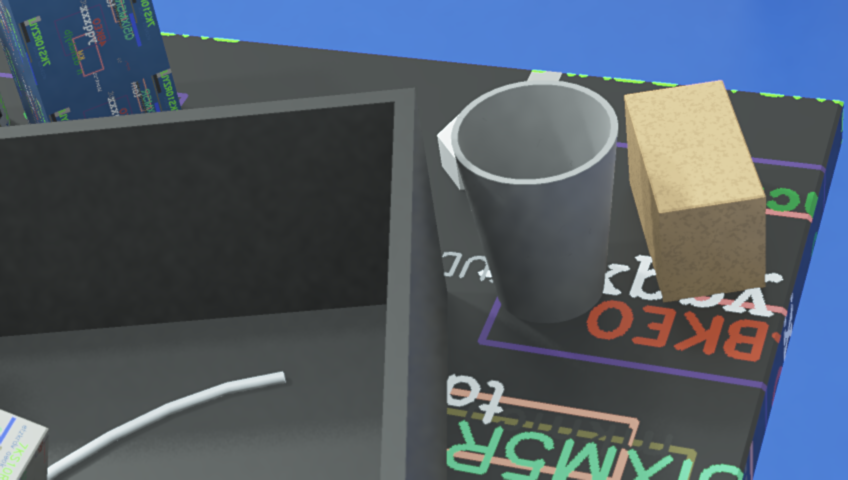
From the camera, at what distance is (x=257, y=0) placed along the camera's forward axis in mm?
2579

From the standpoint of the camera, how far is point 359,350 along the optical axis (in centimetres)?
80.1

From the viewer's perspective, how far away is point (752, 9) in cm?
240.5

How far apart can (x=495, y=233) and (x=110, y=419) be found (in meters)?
0.192

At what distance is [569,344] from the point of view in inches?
31.15

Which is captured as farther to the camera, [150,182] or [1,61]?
[1,61]

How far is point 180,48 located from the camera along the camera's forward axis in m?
1.010

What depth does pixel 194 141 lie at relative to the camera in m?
0.759

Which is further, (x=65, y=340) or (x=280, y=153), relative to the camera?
(x=65, y=340)

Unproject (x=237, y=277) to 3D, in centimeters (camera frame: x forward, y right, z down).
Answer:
(81.2, -8.6, 1.7)

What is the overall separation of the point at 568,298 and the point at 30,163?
24.6 cm

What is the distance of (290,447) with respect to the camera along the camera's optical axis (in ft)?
2.498

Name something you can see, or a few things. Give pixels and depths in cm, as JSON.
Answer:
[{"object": "box", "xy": [696, 191], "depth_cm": 77.4}]

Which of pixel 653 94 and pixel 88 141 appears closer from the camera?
pixel 88 141

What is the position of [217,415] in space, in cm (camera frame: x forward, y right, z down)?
(78.1, -9.2, 7.8)

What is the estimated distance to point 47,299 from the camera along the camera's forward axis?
0.822 metres

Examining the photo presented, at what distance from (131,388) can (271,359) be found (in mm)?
65

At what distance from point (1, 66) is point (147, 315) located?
0.859 ft
